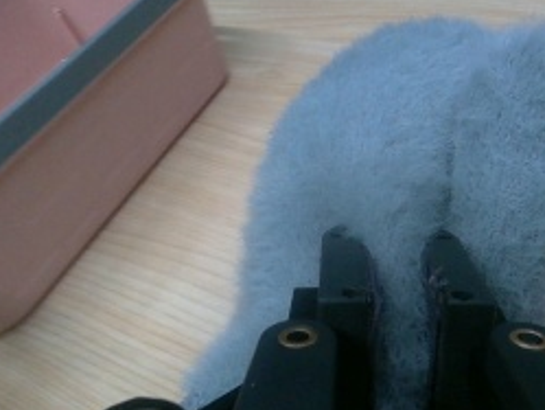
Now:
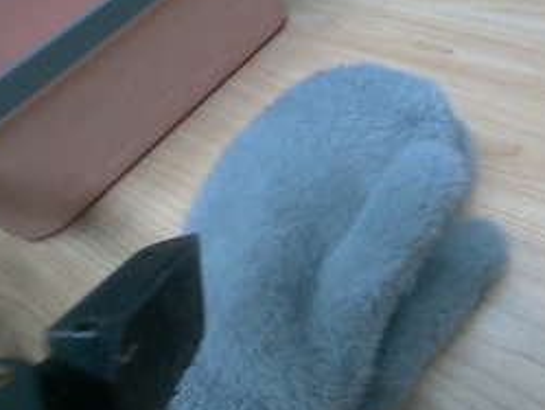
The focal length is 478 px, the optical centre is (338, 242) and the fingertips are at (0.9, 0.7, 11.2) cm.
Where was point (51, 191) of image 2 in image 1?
[5, 282]
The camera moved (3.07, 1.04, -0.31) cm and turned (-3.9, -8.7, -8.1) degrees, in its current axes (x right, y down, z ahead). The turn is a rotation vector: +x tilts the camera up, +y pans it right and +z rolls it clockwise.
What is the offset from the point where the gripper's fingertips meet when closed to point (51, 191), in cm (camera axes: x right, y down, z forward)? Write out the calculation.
Match in image 1: (5, 282)
Lens distortion: small
Corrected for the turn = (5, 282) rotated by (3.9, 8.7, 8.1) degrees = (103, 209)
Disparity in x = 103 − 51 = 52 px
Pixels from centre = 103 − 338 = -235 px
Depth = (focal length × move right − pixels from centre × move ahead) / disparity = (478 × 3.07 − (-235) × (-0.31)) / 52 = (1467.46 − 72.85) / 52 = 1394.61 / 52 = 26.8 cm
Right of the camera ≈ -16.2 cm
Down from the camera ≈ -2.9 cm
From the fingertips = (right, down, depth) − fingertips = (-16.2, -2.9, 26.8) − (0.9, 0.7, 11.2) = (-17.1, -3.6, 15.6) cm
If I closed now, would that point be between the fingertips? no
